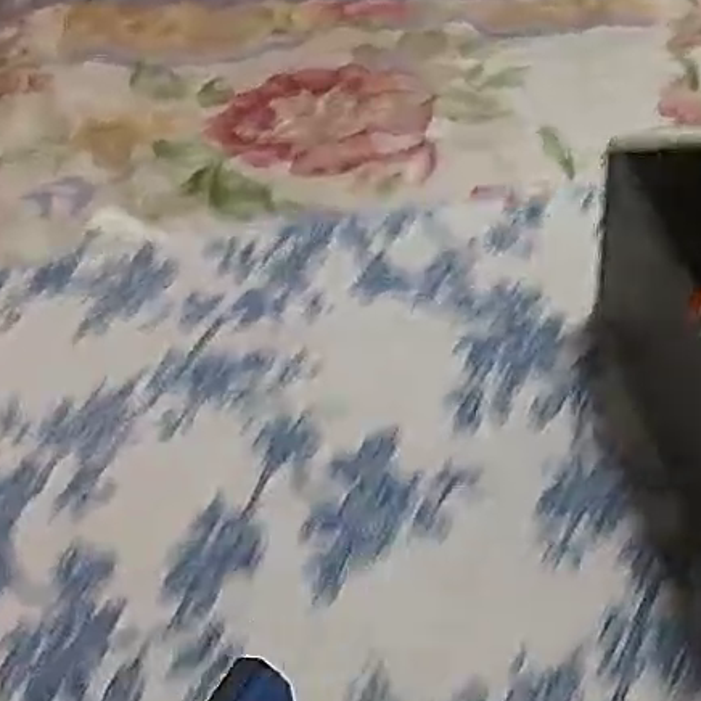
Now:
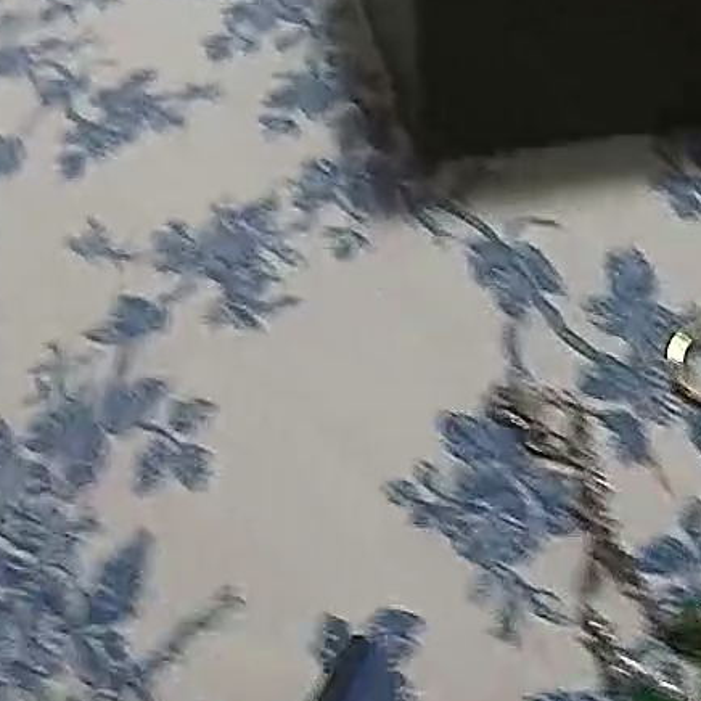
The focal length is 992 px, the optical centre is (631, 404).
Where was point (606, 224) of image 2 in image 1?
out of view
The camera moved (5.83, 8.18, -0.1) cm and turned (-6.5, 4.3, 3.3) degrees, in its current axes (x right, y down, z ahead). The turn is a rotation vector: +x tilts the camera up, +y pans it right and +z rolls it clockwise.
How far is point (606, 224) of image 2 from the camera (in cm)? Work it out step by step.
In image 1: out of view, so can't triangulate
Depth by eye ≈ 22.2 cm
